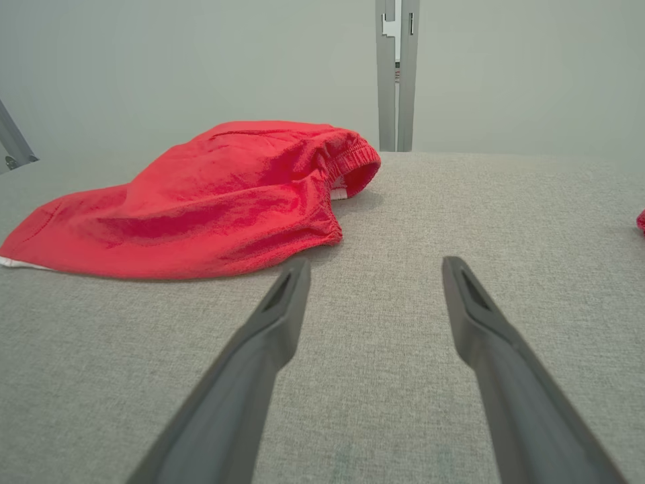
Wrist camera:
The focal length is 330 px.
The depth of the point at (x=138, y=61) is 76.4 cm.
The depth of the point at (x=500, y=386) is 6.3 cm.
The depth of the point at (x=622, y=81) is 54.1 cm.
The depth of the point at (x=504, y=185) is 32.7 cm.
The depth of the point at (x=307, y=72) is 68.8 cm.
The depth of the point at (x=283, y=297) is 9.2 cm.
